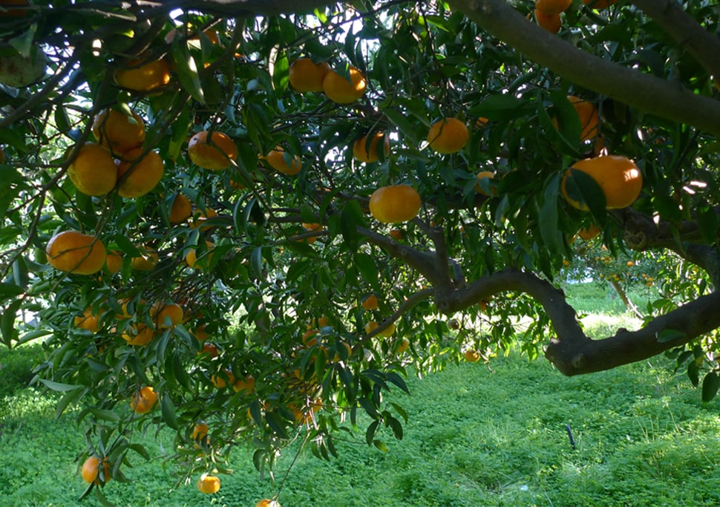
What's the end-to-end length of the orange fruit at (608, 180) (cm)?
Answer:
around 7.5 cm
